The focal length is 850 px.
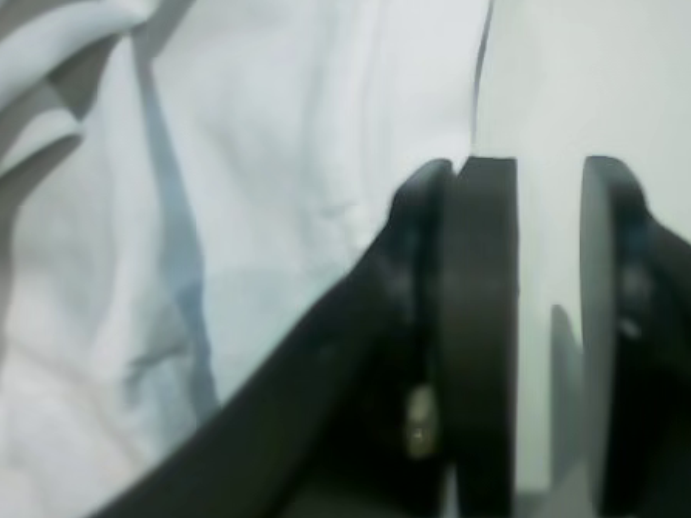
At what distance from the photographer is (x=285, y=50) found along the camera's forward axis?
17.3 cm

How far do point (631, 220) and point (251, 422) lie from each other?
0.150 feet

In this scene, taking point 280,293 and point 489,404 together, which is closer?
point 489,404

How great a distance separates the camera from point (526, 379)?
0.169 metres

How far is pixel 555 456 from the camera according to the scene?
168 mm

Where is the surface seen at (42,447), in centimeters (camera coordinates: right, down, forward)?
(-5.0, 3.3, 16.9)

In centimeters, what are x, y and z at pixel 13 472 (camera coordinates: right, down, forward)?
(-5.5, 3.7, 17.0)

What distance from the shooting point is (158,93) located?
174 millimetres

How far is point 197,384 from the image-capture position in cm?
16.6

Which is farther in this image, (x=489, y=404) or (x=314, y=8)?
(x=314, y=8)

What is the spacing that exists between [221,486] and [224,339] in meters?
0.097

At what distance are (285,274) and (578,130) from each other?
0.064 metres

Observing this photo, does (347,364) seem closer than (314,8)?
Yes

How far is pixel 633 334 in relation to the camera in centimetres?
8.6

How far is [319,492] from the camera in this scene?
0.072 metres

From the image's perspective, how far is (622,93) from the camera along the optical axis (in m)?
0.167

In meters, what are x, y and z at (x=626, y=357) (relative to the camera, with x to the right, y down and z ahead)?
(0.030, 0.011, 0.087)

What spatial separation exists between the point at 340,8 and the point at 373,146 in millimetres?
30

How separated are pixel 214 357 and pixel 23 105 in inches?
2.19

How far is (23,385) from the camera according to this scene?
17.1 cm

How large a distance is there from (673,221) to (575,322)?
0.029m
